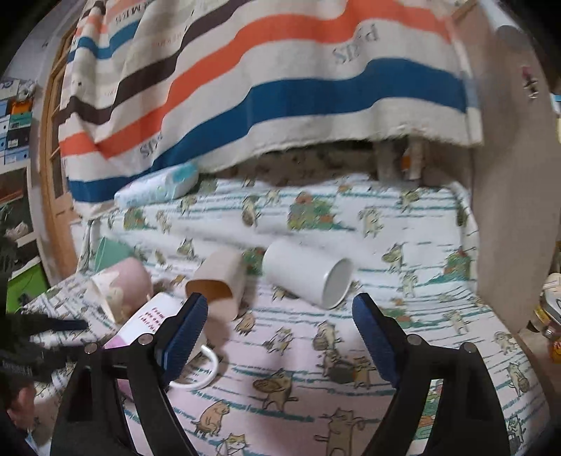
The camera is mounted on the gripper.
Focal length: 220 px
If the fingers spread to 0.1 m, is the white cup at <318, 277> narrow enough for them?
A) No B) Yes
B)
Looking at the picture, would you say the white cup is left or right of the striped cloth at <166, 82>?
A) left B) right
B)
